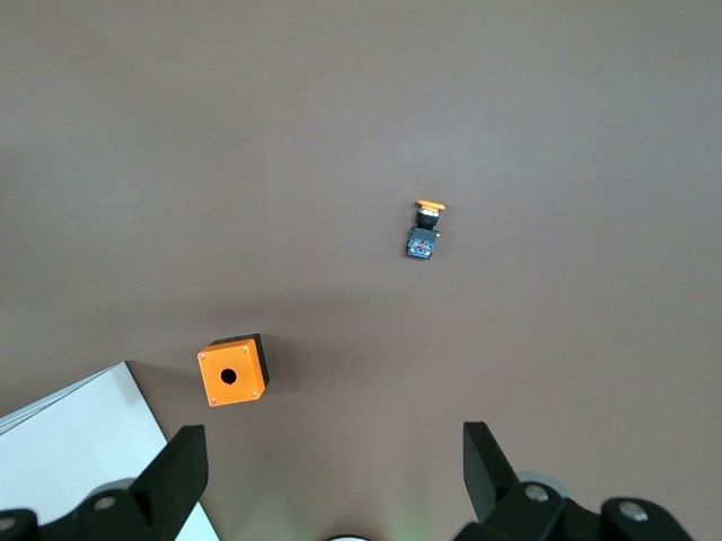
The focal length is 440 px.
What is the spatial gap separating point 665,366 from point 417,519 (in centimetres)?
43.8

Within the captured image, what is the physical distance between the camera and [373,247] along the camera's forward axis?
2.047 feet

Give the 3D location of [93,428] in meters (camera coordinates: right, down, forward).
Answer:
(-0.336, 0.195, 0.537)

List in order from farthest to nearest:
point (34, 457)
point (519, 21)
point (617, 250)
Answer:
point (617, 250), point (519, 21), point (34, 457)

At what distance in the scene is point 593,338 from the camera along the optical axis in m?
0.63

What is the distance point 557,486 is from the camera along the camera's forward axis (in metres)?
0.67

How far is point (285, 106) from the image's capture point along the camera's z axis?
0.60 metres

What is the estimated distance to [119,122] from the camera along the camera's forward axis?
0.61 meters

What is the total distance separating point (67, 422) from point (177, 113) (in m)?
0.42

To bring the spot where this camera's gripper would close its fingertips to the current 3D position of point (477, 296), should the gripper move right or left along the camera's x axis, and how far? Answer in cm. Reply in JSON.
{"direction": "right", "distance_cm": 17.5}

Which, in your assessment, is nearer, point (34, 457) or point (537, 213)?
point (34, 457)

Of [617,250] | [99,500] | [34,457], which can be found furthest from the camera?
[617,250]

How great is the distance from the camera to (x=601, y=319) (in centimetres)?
62.9

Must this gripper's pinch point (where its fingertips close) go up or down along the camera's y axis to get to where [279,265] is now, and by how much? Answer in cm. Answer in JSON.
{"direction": "up", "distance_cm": 7.0}

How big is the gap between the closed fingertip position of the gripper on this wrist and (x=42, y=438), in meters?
0.46

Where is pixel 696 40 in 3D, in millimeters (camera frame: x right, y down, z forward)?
(443, -309, 576)

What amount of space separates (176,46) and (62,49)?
0.523 feet

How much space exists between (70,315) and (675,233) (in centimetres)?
88.8

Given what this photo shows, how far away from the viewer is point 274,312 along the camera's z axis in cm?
64.0

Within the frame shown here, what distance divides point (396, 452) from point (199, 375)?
32.1 cm

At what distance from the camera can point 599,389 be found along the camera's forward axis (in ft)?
2.11

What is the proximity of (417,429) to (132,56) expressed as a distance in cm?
67.3

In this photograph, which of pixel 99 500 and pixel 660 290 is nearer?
pixel 99 500

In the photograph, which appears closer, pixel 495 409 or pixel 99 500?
pixel 99 500

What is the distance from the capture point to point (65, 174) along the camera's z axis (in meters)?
0.62

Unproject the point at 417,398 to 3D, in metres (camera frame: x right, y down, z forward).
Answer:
(0.081, 0.189, 0.652)

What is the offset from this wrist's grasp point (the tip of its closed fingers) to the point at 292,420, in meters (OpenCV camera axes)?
(-0.097, 0.166, 0.498)
